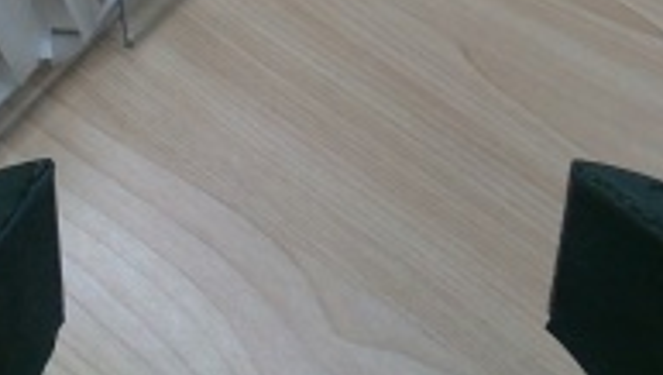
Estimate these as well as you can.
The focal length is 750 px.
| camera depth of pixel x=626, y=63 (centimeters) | 26.9 |
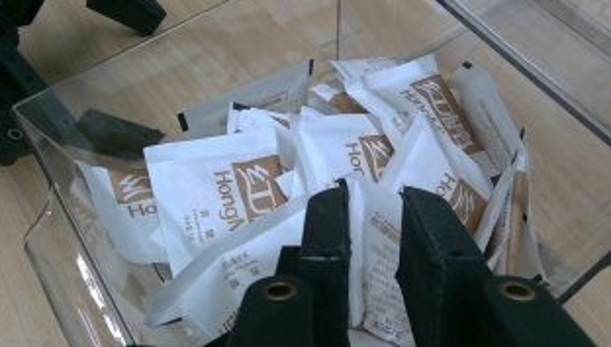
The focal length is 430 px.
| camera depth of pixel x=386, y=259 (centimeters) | 12.9 |
